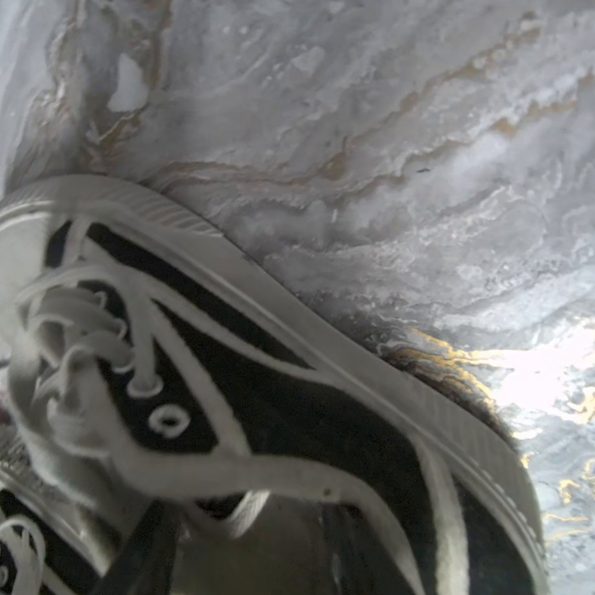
Input: If I want the jaws centered on the shoe at (37, 547) vertically in the wrist view, how far up or down do I go? In cm, please.
Output: 10.7 cm down
Input: To center the gripper on the shoe at (37, 547), go left or right?
Output: left
Input: Along the approach axis, how far is the shoe at (37, 547) ahead of the jaws? In cm, please.
Output: approximately 5.6 cm
